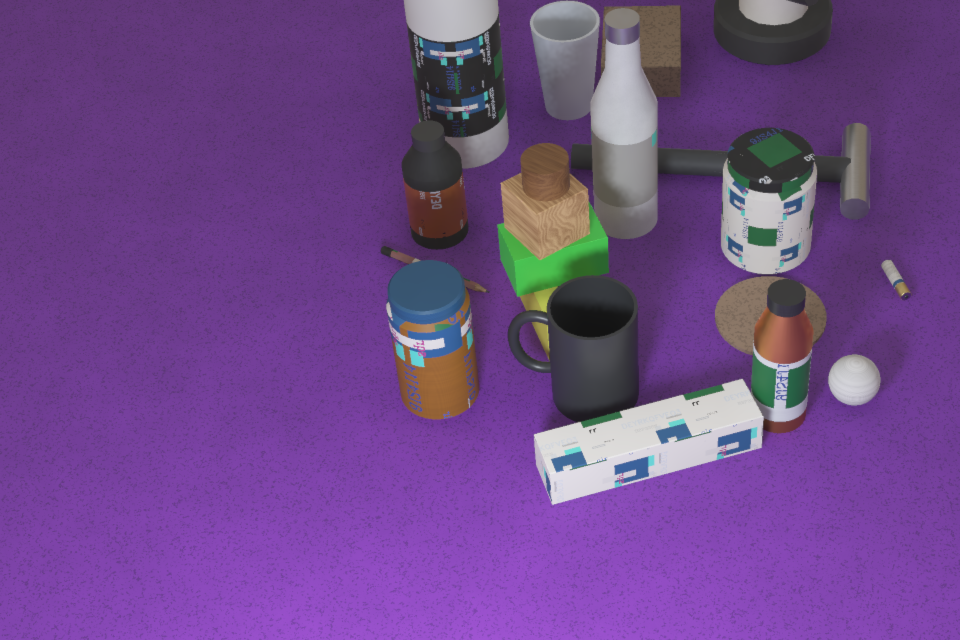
The camera is separated from the jar at (768,200) by 150 cm.
The 3D distance between the cup at (566,56) and the block at (545,217) comes to 30 cm.
Looking through the camera, the cup at (566,56) is about 168 cm away.
The depth of the box at (648,441) is 139 cm.
Taking depth into account, pixel (256,598) and the box at (648,441) are 34 cm apart.
